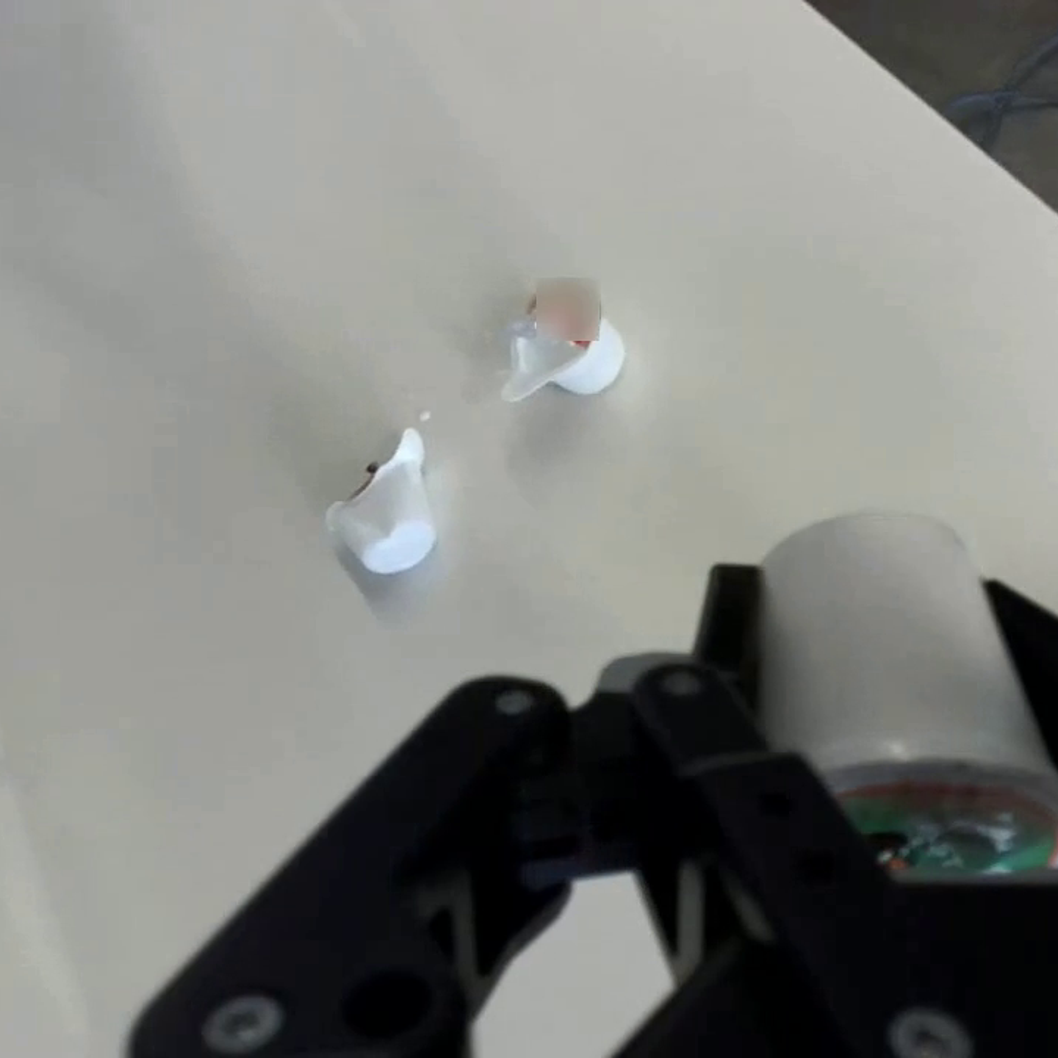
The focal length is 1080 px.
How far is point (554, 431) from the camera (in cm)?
38.5
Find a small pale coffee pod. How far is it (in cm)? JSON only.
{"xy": [566, 343], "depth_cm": 35.4}
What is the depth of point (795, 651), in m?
0.145
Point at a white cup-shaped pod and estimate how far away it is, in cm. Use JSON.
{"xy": [384, 516], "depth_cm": 37.3}
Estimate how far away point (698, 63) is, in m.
0.418
